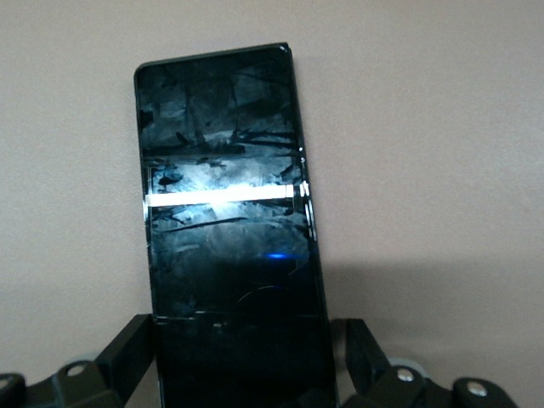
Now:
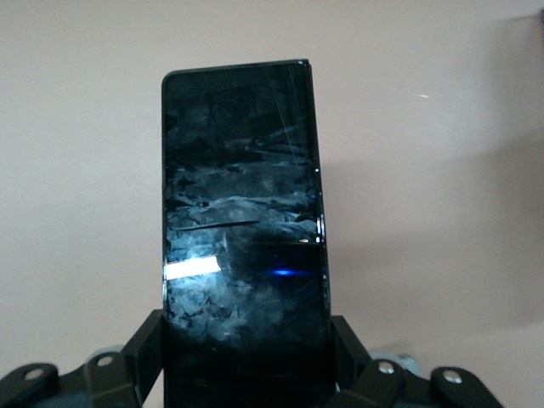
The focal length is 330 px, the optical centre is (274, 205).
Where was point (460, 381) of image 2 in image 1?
on the gripper
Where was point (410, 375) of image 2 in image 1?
on the gripper
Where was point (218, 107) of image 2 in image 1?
moved
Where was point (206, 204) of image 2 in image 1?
moved
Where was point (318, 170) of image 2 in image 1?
moved
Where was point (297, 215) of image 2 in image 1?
moved
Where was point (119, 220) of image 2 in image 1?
[28, 227]
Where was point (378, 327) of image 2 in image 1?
out of view
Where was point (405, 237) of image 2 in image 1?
out of view
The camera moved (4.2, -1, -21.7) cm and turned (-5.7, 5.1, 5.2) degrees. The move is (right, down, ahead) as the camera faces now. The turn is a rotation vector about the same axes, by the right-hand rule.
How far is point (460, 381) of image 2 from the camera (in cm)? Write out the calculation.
Same point in image 1: it moves with the camera, so can't triangulate
Depth ≈ 9.8 cm
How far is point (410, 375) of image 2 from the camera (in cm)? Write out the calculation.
Same point in image 1: it moves with the camera, so can't triangulate
Depth ≈ 11.0 cm
